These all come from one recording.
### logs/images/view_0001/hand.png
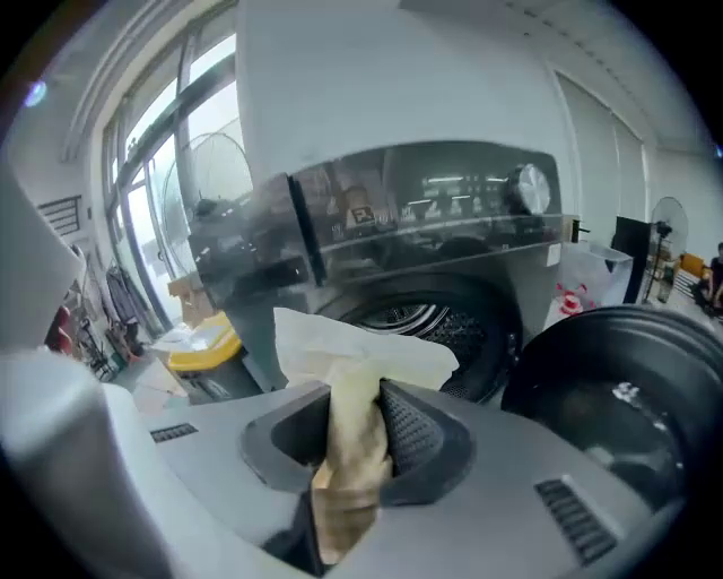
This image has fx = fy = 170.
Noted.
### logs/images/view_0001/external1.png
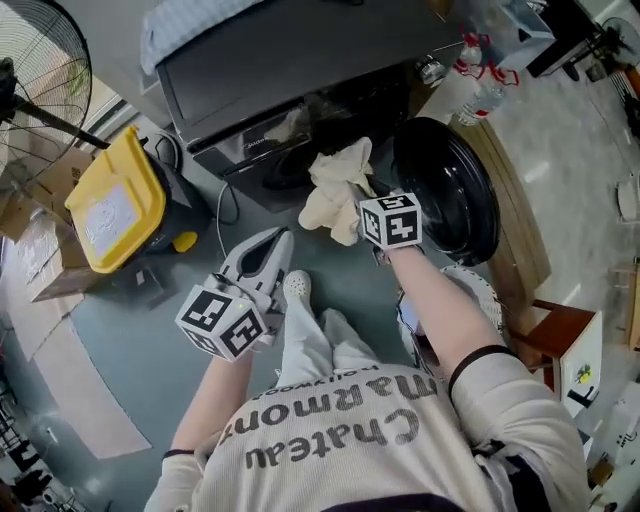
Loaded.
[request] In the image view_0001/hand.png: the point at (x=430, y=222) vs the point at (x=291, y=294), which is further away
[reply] The point at (x=291, y=294)
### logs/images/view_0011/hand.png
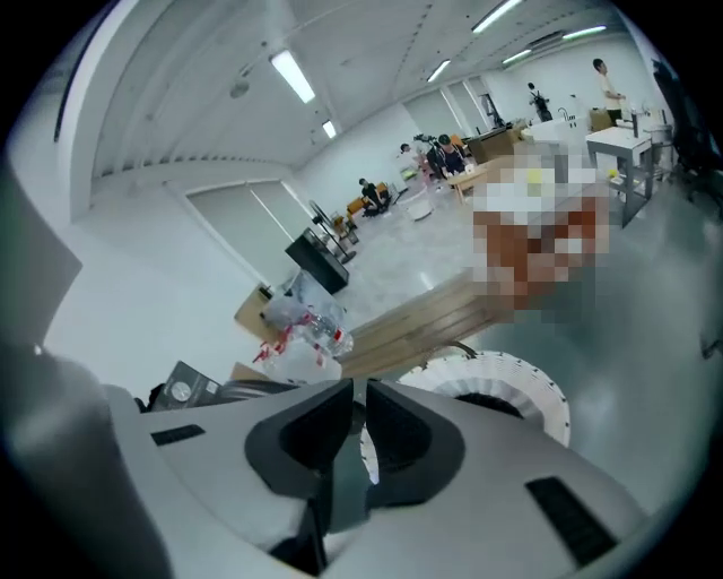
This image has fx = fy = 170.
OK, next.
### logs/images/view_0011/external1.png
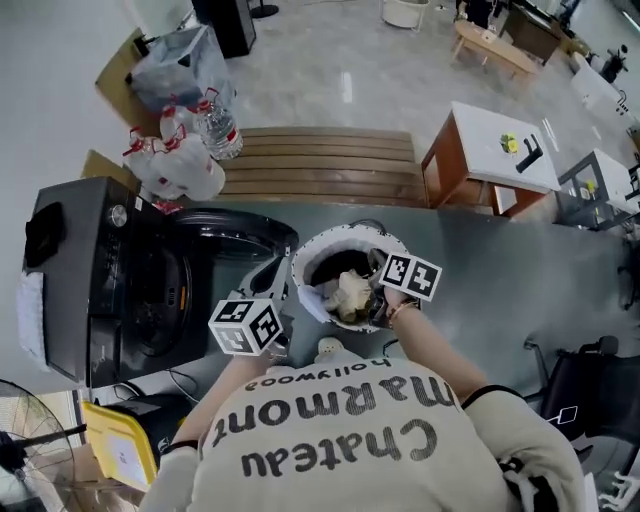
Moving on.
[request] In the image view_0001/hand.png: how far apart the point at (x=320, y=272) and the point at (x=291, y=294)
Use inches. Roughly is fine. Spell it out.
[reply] Two inches
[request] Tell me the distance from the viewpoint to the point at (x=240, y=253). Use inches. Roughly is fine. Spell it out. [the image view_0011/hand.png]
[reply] Seventy-seven inches
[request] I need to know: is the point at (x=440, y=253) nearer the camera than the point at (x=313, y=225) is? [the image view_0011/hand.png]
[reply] Yes
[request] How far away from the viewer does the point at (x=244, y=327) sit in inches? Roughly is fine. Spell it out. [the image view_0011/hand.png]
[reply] Fifty-six inches
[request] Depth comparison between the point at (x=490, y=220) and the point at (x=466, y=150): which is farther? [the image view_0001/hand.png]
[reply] The point at (x=490, y=220)
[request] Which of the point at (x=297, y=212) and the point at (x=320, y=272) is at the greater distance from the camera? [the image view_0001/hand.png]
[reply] The point at (x=320, y=272)
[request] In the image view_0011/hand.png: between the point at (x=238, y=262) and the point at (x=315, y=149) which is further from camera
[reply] The point at (x=315, y=149)
